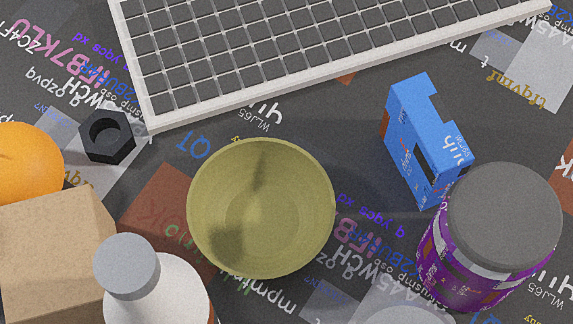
Seen from the camera, the jar seen at (488, 236) lies at a depth of 494 mm.
Seen from the camera, the bottle seen at (148, 285) lies at a depth of 386 mm.
Seen from the camera, the nut seen at (100, 124) lies at a depth of 651 mm.
